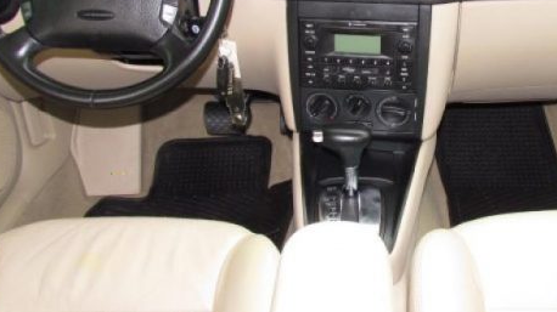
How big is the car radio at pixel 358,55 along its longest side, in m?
That's around 0.187 metres.
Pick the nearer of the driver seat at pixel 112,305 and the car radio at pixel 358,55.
The driver seat.
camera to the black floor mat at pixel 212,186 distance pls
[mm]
Close to 1795 millimetres.
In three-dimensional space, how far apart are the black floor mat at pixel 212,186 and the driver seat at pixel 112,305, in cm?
Just about 67.4 centimetres.
